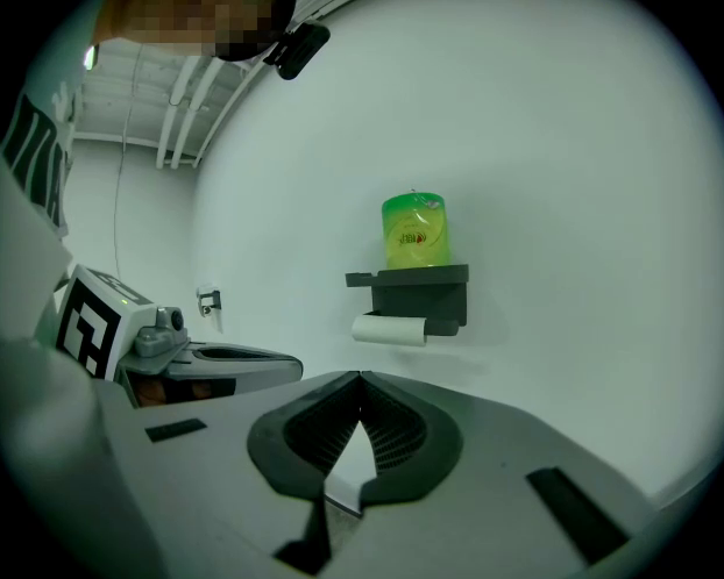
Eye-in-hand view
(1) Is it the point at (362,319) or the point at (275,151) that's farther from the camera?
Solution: The point at (275,151).
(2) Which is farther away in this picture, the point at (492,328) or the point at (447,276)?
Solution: The point at (492,328).
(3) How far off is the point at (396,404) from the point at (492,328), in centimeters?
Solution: 24.9 centimetres.
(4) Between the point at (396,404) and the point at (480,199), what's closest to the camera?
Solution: The point at (396,404).
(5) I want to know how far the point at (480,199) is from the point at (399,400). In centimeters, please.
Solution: 29.7 centimetres.
